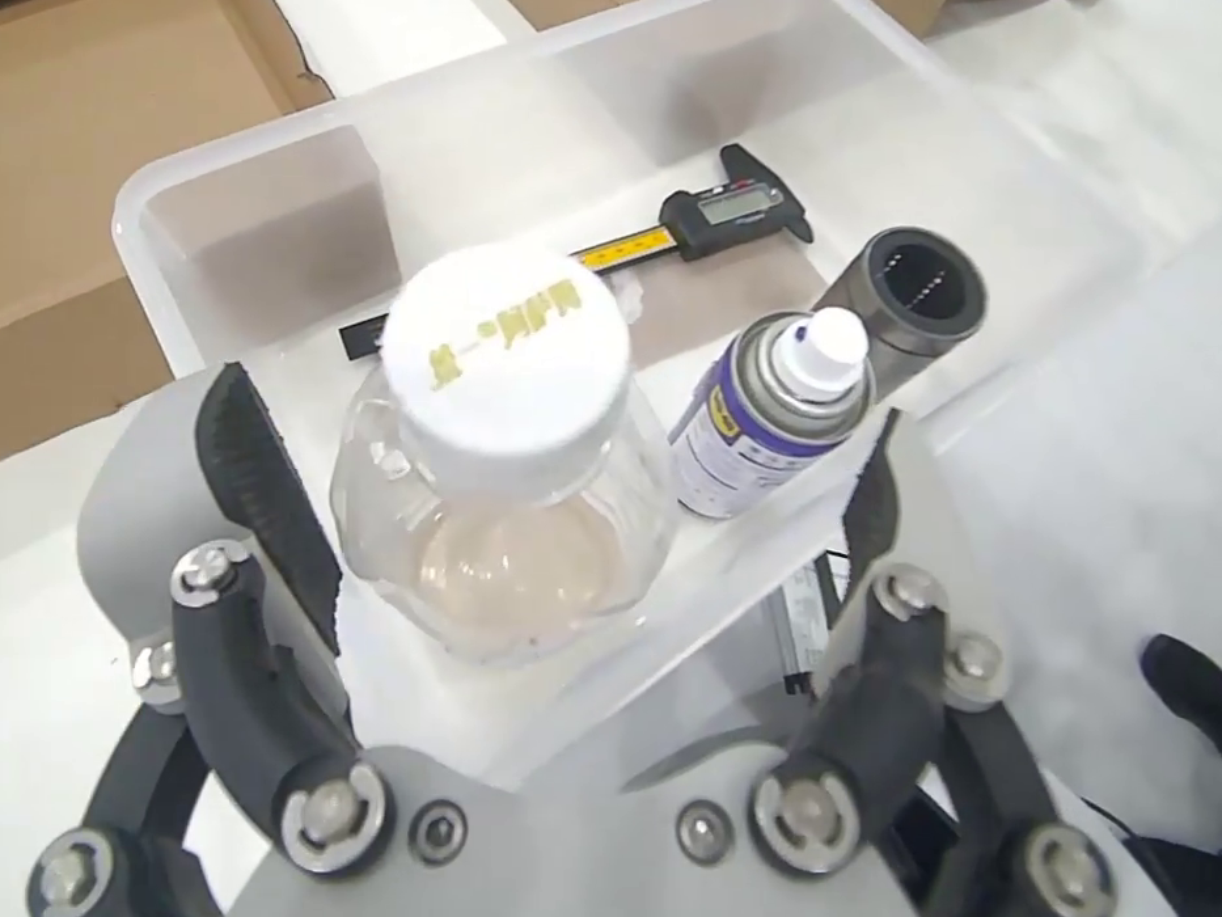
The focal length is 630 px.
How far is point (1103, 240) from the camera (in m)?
0.223
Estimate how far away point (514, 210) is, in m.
0.298
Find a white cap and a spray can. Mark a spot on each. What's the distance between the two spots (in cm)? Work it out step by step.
White cap: pixel (821, 354), depth ≈ 16.3 cm
Spray can: pixel (786, 392), depth ≈ 17.0 cm
Difference in the image plane ≈ 1.2 cm
Depth difference = 17.0 − 16.3 = 0.7 cm
Total distance = √(difference in the image plane² + depth difference²) = √(1.2² + 0.7²) = 1.4 cm
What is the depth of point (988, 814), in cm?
7.2
